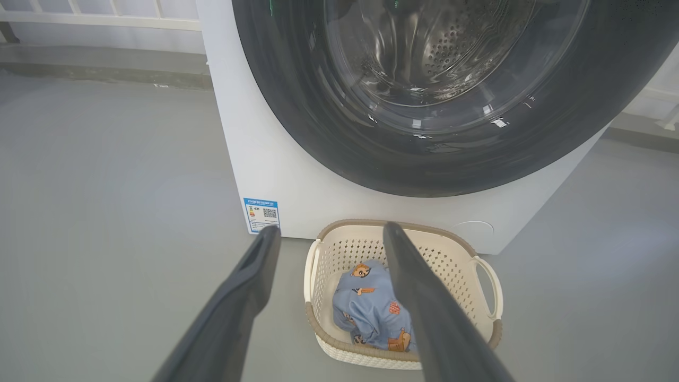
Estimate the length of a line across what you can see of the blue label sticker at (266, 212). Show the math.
True span ≈ 6.6 cm
Endpoints: (247, 216), (278, 210)
Span in pixels = sqrt((278 - 247)^2 + (216 - 210)^2) = 32 px
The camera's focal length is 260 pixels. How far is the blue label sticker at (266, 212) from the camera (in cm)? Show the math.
Distance = focal length * true span / span in pixels = 260 * 6.6 / 32 = 53.6 cm
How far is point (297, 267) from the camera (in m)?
0.541
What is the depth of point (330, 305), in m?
0.455
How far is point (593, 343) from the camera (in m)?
0.479
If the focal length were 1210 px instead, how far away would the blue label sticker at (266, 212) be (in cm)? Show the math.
Distance = focal length * true span / span in pixels = 1210 * 6.6 / 32 = 249.6 cm
